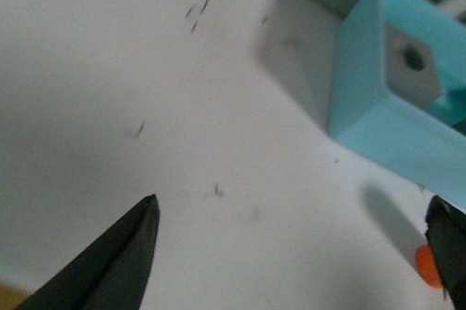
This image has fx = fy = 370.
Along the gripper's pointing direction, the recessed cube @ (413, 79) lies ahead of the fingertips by 32.3 centimetres.
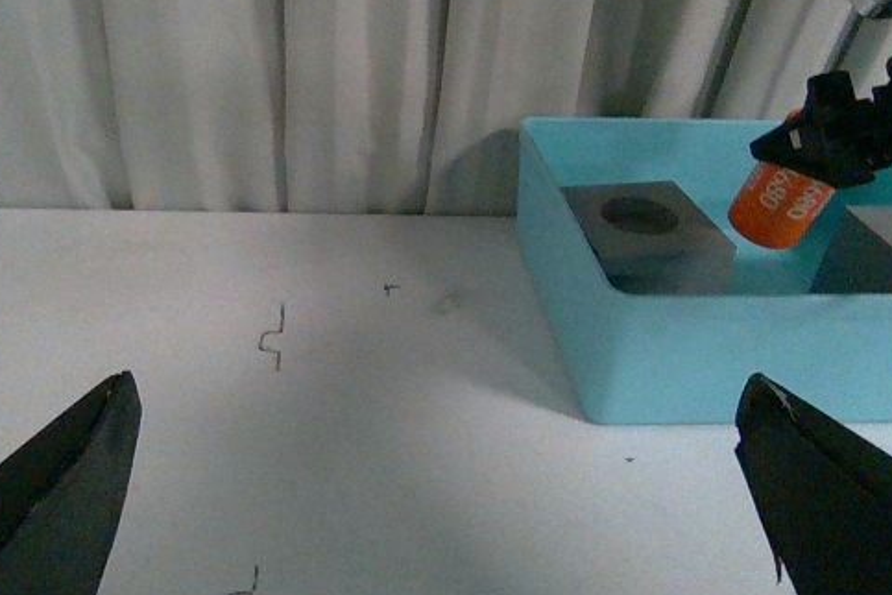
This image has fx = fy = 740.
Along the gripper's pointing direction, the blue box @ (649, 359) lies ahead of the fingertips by 24.0 centimetres.
